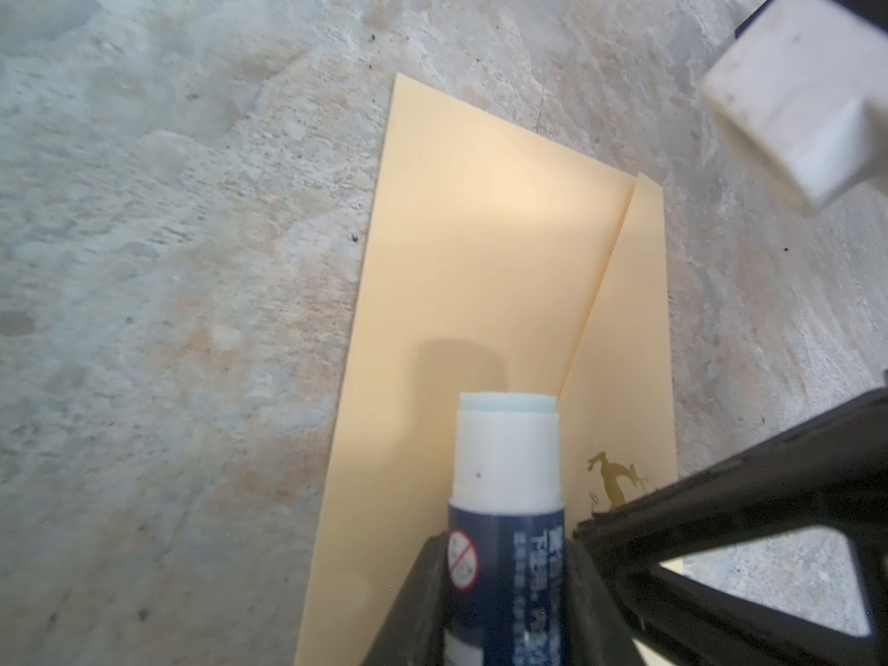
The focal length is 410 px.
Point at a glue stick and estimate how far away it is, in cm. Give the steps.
Location: (504, 472)
Edges: (448, 529), (563, 529)
Span in pixels = 563 - 448 = 115 px
True span ≈ 2.3 cm
Depth = focal length * true span / span in pixels = 410 * 2.3 / 115 = 8.2 cm
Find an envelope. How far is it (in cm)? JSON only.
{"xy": [481, 263], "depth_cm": 12.5}
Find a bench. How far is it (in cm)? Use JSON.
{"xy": [118, 251], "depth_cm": 8.8}
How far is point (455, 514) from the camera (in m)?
0.081
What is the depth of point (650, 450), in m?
0.135
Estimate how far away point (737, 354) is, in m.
0.168
